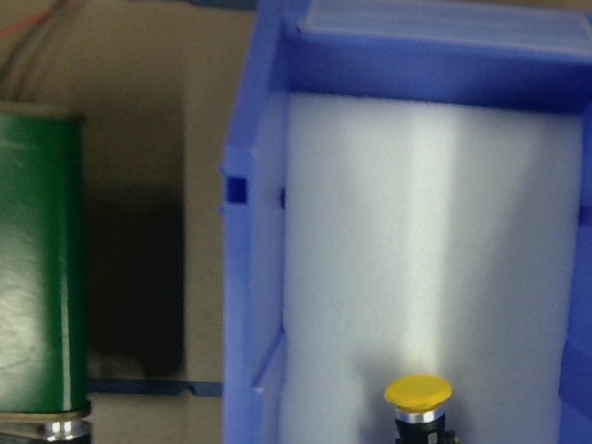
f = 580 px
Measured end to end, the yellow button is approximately 3.9 centimetres.
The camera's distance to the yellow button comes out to 33.8 centimetres.
